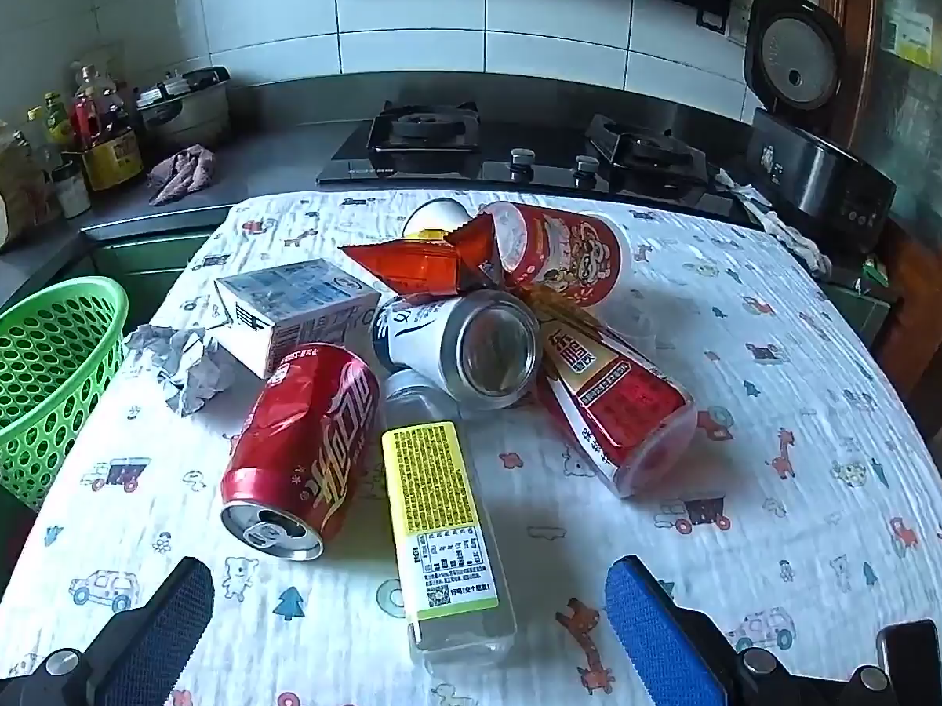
In a 1x2 grid whose cells are indexed by increasing x, which cell contains the green perforated basket located at (x=24, y=385), column 1 or column 0?

column 0

Where would the green perforated basket located at (x=24, y=385) land, top or bottom, once the image is given a quarter-turn counterclockwise?

bottom

